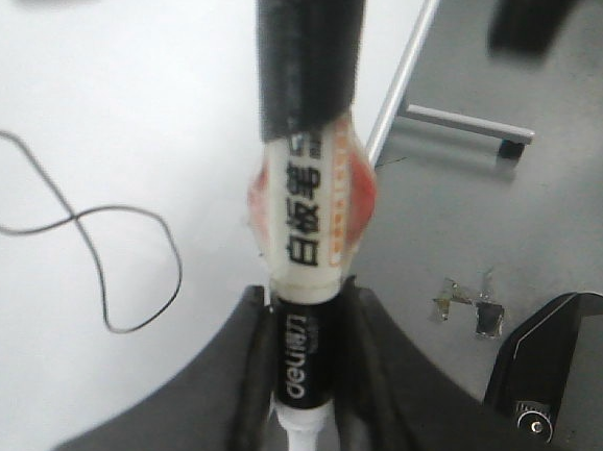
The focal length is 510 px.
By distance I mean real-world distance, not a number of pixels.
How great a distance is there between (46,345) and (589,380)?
28.66 inches

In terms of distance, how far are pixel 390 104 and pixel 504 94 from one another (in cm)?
95.9

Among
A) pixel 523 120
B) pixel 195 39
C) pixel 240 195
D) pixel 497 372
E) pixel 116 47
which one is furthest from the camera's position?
pixel 523 120

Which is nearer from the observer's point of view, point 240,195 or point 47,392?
point 47,392

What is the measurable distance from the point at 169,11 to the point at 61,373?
0.228 m

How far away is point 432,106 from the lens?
1.325 meters

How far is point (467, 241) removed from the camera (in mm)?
1152

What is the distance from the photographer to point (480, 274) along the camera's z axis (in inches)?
43.83

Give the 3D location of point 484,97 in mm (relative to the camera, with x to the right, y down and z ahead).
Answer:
(471, -330, 1303)

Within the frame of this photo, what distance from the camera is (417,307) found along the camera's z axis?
3.596ft

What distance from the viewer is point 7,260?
0.273 meters

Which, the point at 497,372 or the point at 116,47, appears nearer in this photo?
the point at 116,47

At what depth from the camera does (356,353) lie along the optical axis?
0.305ft

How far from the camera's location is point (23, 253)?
0.278m

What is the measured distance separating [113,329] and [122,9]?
7.56 inches

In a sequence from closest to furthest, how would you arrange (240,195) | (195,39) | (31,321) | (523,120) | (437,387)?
1. (437,387)
2. (31,321)
3. (195,39)
4. (240,195)
5. (523,120)

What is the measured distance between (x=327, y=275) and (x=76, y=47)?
256 millimetres

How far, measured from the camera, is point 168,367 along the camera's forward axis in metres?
0.336

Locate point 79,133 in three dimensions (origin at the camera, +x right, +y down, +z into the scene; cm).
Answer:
(-12.6, -5.2, 29.4)

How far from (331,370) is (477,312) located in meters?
1.042

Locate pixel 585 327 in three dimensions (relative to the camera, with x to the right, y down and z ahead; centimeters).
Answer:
(45.3, 16.3, 82.1)

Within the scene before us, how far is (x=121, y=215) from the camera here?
311 millimetres

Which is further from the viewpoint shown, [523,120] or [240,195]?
[523,120]
